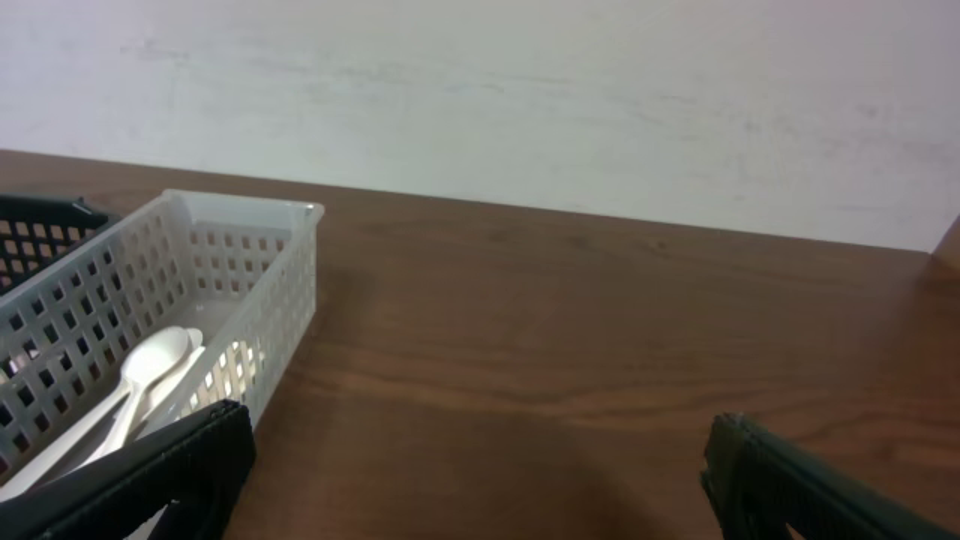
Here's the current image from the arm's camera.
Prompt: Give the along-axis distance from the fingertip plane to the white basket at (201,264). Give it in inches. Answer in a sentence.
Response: The gripper's remaining advance to be level with the white basket at (201,264) is 10.8 inches.

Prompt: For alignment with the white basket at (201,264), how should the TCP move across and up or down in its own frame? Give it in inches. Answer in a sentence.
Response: Aligning the claw with the white basket at (201,264) in the gripper's own frame takes 8.6 inches to the left and 3.3 inches down.

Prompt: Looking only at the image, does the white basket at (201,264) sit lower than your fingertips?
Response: No.

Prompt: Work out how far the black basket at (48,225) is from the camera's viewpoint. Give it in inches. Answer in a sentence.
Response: The camera sees the black basket at (48,225) at a depth of 13.0 inches.

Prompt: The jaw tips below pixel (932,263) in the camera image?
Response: Yes.

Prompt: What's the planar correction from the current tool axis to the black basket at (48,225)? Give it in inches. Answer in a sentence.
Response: To line the gripper up with the black basket at (48,225) in its own frame, it should move 11.6 inches to the left and 1.6 inches down.

